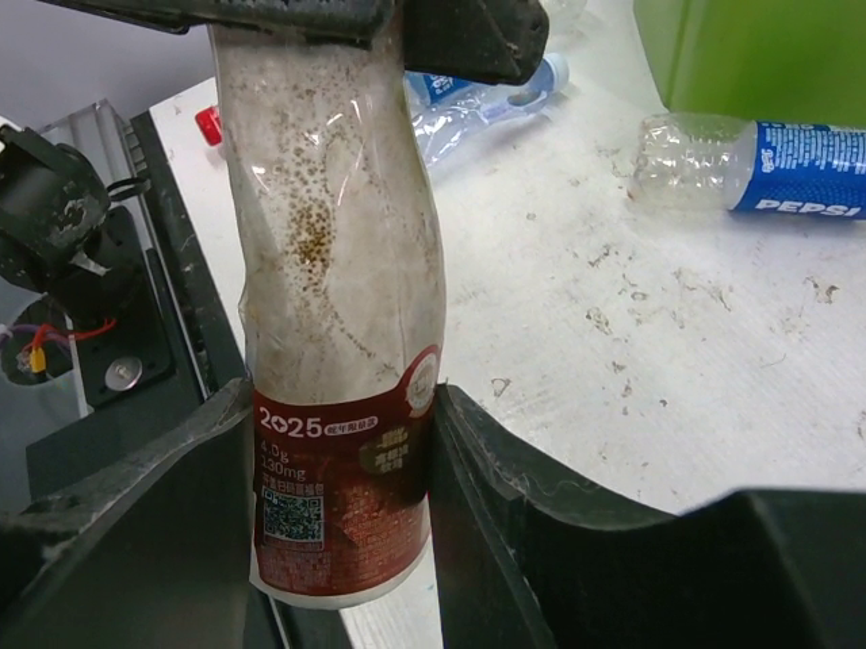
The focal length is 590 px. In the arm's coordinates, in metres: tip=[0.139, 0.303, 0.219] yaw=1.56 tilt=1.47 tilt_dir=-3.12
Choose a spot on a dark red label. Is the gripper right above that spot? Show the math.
Dark red label: pixel (341, 452)
Going straight down, the gripper lands at: (343, 395)
Error right in the picture ≈ 0.005 m
Error up in the picture ≈ -0.024 m
Picture right, in the arm's axes = (cos(yaw), sin(yaw)) = (cos(1.56), sin(1.56)) = (0.011, 1.000)
Picture up, in the arm's axes = (-sin(yaw), cos(yaw)) = (-1.000, 0.011)
Move = error right · picture right + error up · picture up = 0.005 · (0.011, 1.000) + (-0.024) · (-1.000, 0.011) = (0.024, 0.005) m
Goal = tip + move = (0.139, 0.303) + (0.024, 0.005) = (0.163, 0.308) m
Distance to move = √(0.024² + 0.005²) = 0.025 m
Lined up (within 0.02 m)? 0.025 ≥ 0.02, so no
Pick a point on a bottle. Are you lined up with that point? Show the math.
Bottle: pixel (716, 161)
Going straight down, the gripper lands at: (343, 395)
Error right in the picture ≈ 0.199 m
Error up in the picture ≈ 0.223 m
Picture right, in the arm's axes = (cos(yaw), sin(yaw)) = (cos(1.56), sin(1.56)) = (0.011, 1.000)
Picture up, in the arm's axes = (-sin(yaw), cos(yaw)) = (-1.000, 0.011)
Move = error right · picture right + error up · picture up = 0.199 · (0.011, 1.000) + 0.223 · (-1.000, 0.011) = (-0.221, 0.201) m
Goal = tip + move = (0.139, 0.303) + (-0.221, 0.201) = (-0.082, 0.504) m
Distance to move = √((-0.221)² + 0.201²) = 0.299 m
Lined up (within 0.02 m)? 0.299 ≥ 0.02, so no
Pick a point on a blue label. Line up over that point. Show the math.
Blue label: pixel (827, 169)
Going straight down, the gripper lands at: (343, 395)
Error right in the picture ≈ 0.255 m
Error up in the picture ≈ 0.203 m
Picture right, in the arm's axes = (cos(yaw), sin(yaw)) = (cos(1.56), sin(1.56)) = (0.011, 1.000)
Picture up, in the arm's axes = (-sin(yaw), cos(yaw)) = (-1.000, 0.011)
Move = error right · picture right + error up · picture up = 0.255 · (0.011, 1.000) + 0.203 · (-1.000, 0.011) = (-0.200, 0.257) m
Goal = tip + move = (0.139, 0.303) + (-0.200, 0.257) = (-0.061, 0.560) m
Distance to move = √((-0.200)² + 0.257²) = 0.326 m
Lined up before moving (within 0.02 m)? 0.326 ≥ 0.02, so no
